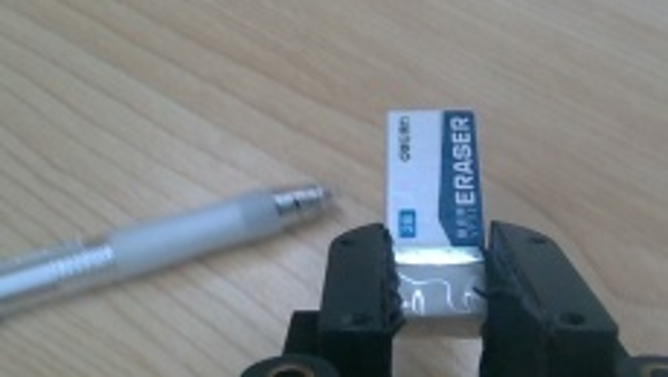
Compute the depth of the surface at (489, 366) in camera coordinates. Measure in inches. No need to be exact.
3 in
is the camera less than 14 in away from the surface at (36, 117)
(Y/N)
Y
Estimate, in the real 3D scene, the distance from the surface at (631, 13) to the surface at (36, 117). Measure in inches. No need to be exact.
7 in
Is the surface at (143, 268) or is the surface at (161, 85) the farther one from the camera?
the surface at (161, 85)
